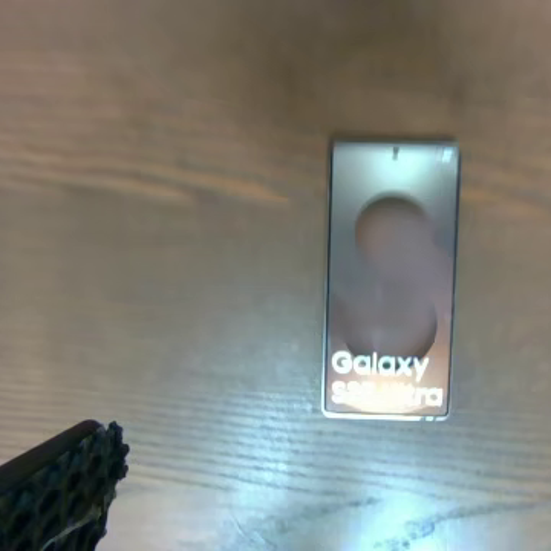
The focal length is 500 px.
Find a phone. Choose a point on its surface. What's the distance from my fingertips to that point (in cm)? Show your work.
Where the fingertips would meet: at (335, 451), depth ~ 9.5 cm
Phone: at (392, 176), depth ~ 29.9 cm
Ahead = object depth - fingertip depth = 29.9 - 9.5 = 20.4 cm
Right of the fingertips ~ 3.2 cm
Down from the fingertips ~ -9.3 cm
Total distance = sqrt(ahead**2 + right**2 + down**2) = sqrt(20.4**2 + 3.2**2 + (-9.3)**2) = 22.6 cm
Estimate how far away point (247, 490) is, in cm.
31.2
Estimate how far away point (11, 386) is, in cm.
30.3
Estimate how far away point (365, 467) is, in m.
0.313
